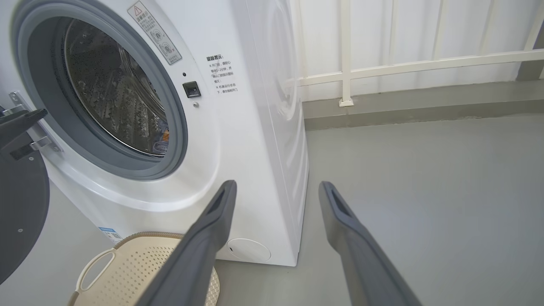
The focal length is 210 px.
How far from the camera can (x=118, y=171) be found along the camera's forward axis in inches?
17.88

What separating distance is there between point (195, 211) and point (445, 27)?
118.4 cm

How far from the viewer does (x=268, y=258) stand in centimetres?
48.6

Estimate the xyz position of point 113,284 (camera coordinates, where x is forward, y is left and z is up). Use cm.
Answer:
(49.4, 39.3, -32.6)

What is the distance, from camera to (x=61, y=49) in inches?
15.12

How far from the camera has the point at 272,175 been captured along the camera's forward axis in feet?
1.12

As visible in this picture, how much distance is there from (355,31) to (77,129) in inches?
41.05

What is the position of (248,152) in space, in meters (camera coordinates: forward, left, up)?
(0.324, 0.038, -0.001)

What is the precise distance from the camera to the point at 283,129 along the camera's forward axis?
416 mm

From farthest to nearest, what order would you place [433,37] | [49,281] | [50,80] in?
1. [433,37]
2. [49,281]
3. [50,80]

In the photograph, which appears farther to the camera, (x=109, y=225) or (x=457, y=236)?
(x=109, y=225)

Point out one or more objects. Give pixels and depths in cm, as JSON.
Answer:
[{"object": "grey kerb", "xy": [424, 100], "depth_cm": 96.7}]

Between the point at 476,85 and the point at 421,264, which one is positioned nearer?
the point at 421,264

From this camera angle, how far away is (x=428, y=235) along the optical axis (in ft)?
1.68

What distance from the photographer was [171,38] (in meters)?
0.27

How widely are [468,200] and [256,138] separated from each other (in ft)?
2.10

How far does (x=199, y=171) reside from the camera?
0.40 metres

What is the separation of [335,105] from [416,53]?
41.3 centimetres
